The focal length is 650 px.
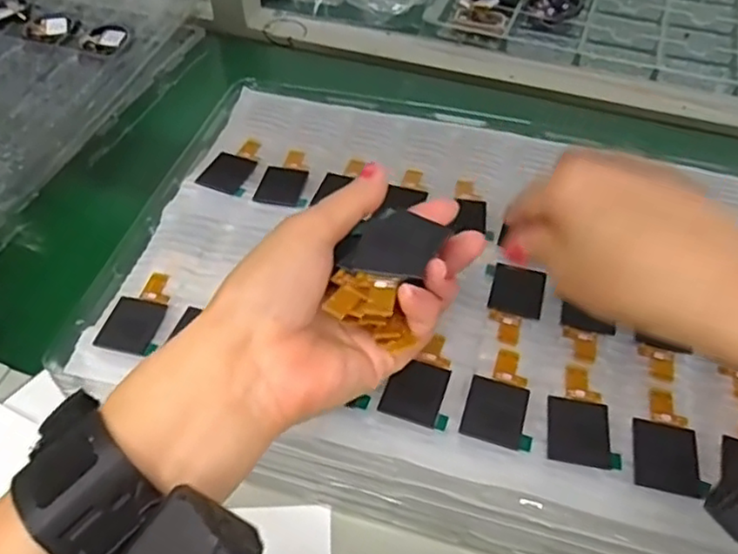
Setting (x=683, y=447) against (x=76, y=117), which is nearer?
(x=683, y=447)

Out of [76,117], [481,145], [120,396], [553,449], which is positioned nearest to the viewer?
[120,396]

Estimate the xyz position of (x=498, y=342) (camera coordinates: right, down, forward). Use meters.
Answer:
(0.066, 0.033, 0.332)

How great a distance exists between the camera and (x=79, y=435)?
206mm

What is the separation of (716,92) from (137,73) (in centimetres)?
51.9

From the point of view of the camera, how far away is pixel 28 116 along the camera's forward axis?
0.537 m

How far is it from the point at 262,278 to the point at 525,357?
0.156 meters

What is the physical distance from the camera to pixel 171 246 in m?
0.378

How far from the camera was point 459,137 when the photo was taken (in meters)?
0.438

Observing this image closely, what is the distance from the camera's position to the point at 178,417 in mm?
218

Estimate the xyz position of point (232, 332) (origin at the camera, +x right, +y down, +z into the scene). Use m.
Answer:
(-0.048, 0.019, 0.228)

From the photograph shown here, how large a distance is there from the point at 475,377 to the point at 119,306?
0.192m

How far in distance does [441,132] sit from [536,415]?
215mm

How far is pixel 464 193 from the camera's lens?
1.334 feet

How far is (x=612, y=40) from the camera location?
0.640 m

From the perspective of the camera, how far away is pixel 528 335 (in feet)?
1.105

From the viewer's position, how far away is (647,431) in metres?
0.302

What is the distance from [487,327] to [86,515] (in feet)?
0.690

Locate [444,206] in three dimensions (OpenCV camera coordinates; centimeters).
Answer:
(3.5, -3.3, 30.1)

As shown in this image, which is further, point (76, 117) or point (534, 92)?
point (534, 92)

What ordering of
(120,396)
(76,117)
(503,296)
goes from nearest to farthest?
(120,396) < (503,296) < (76,117)

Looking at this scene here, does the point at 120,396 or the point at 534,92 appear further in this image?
the point at 534,92

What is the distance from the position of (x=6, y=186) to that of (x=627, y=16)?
0.596 meters
